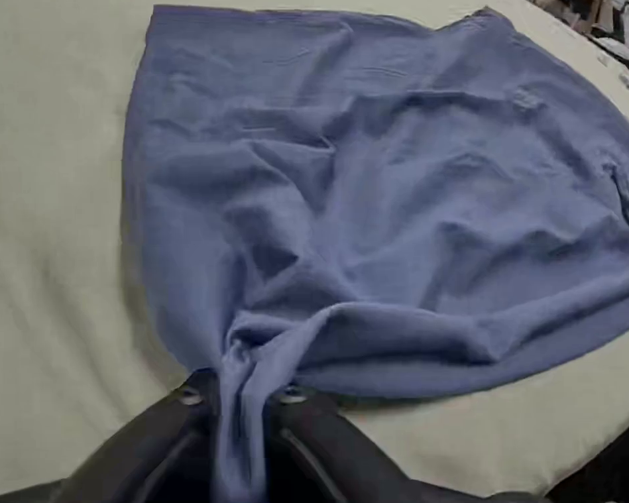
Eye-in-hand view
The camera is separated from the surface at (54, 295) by 6.0in.
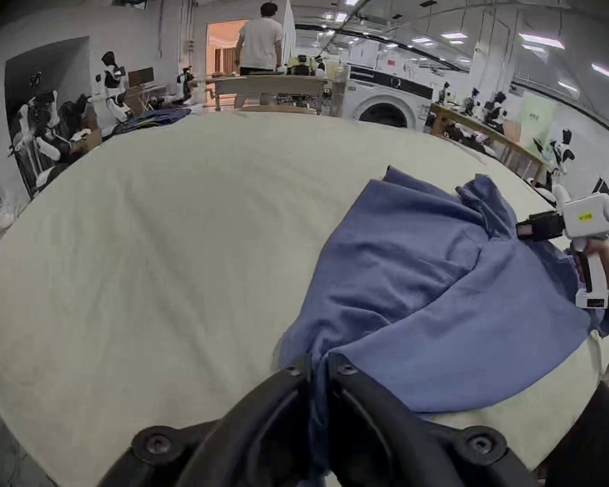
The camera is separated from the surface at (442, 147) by 28.3in.
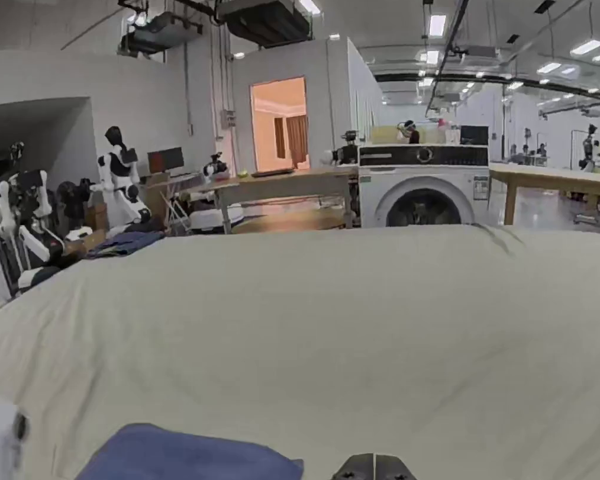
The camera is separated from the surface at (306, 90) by 242.8in.
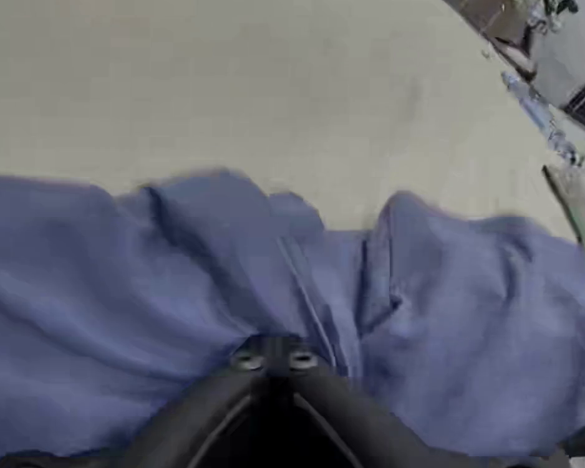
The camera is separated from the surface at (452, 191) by 10.5in.
